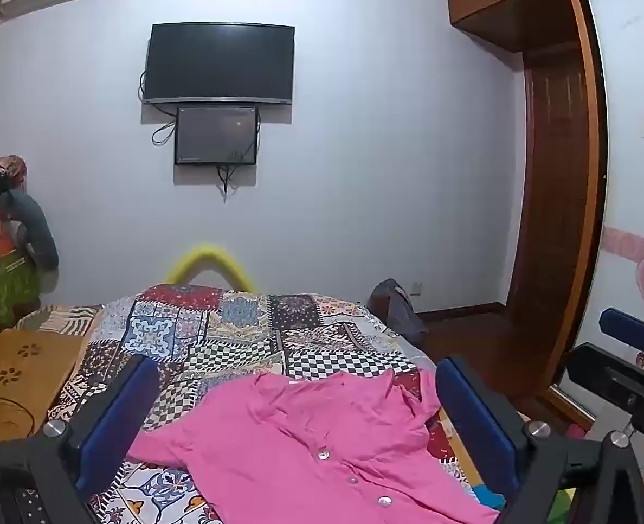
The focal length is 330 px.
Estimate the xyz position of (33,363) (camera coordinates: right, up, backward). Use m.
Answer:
(-0.710, -0.257, -0.568)

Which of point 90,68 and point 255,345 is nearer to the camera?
point 255,345

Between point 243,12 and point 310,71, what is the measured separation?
19.62 inches

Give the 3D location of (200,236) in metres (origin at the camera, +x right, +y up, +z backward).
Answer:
(-0.609, 0.128, -1.601)

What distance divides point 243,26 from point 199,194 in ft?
2.918

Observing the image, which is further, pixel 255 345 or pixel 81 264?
pixel 81 264

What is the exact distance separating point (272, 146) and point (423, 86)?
0.997 m

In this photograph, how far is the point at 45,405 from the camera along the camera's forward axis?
1.501 feet

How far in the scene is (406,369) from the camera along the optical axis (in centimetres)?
61.0

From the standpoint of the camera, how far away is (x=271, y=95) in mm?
1461

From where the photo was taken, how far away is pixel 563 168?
5.588 feet

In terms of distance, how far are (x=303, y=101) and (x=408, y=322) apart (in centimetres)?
126.4

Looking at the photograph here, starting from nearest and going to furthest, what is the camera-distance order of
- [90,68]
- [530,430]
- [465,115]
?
[530,430] < [90,68] < [465,115]

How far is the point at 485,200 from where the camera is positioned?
210.0cm

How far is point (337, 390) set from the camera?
52.8 centimetres

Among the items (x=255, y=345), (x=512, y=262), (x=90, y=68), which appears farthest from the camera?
(x=512, y=262)

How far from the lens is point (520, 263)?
2152 mm

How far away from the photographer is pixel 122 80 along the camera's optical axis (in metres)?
1.261

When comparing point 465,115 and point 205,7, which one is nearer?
point 205,7

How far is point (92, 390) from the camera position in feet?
1.709

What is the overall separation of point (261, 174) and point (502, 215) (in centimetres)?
174.3

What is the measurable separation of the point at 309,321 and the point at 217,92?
115.9 centimetres

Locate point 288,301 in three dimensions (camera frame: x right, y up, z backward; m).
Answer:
(-0.101, -0.119, -0.992)
